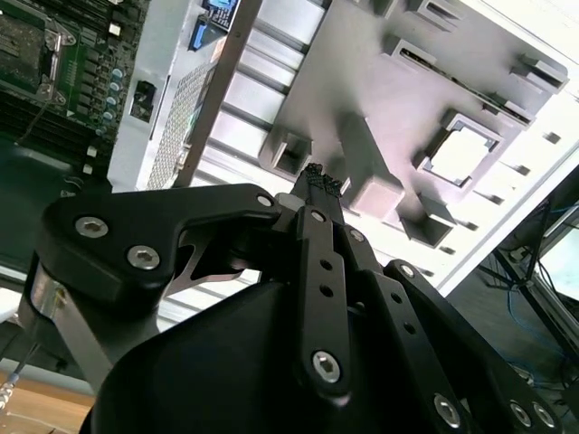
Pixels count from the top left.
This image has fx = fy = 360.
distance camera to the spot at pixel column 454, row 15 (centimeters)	27.4
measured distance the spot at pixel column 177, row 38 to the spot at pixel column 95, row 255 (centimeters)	12.7
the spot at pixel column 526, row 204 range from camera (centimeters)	39.3
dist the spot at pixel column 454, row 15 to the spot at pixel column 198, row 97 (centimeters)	20.9
